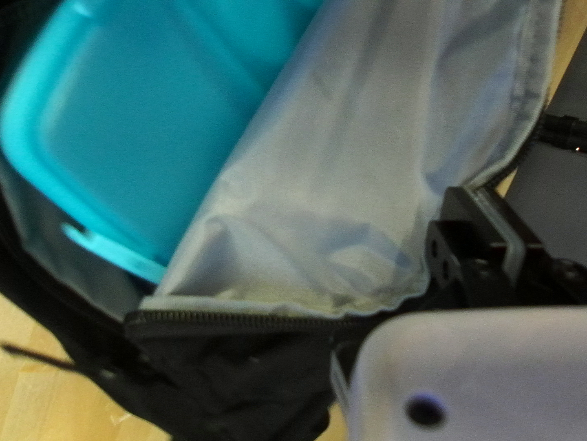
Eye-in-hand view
lens-to-point at [402, 323] distance - 9.1 centimeters.
farther one between the point at [278, 148] and the point at [451, 409] - The point at [278, 148].
nearest pick (the point at [510, 209], the point at [466, 298]) - The point at [466, 298].
